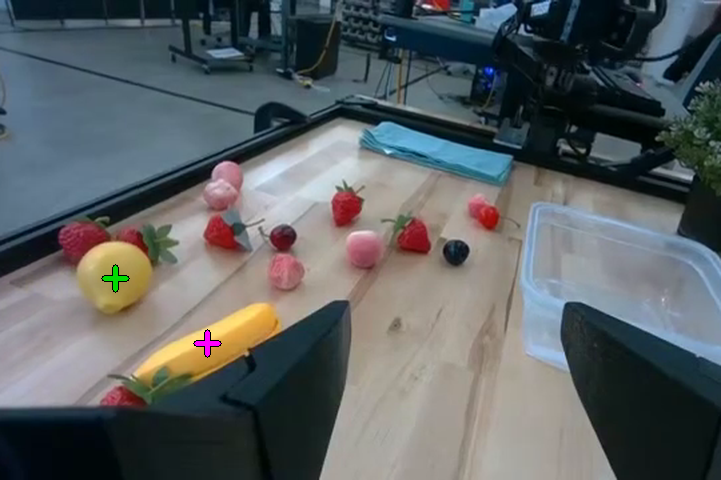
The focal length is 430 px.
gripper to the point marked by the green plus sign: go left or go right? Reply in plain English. For the point marked by the green plus sign, it's left.
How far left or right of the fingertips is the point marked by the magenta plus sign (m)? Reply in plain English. 0.136 metres to the left, roughly.
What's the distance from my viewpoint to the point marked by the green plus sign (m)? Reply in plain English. Around 0.304 metres.
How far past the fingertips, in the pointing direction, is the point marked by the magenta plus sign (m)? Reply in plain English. 0.124 metres along the approach axis.
